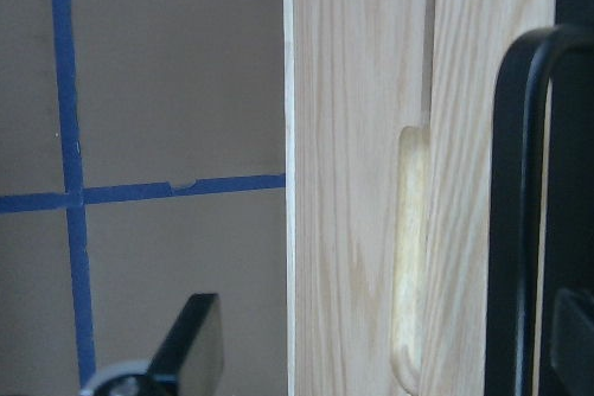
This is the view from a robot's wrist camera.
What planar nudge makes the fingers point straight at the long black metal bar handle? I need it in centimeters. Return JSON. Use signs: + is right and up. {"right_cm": 3.3, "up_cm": 7.0}
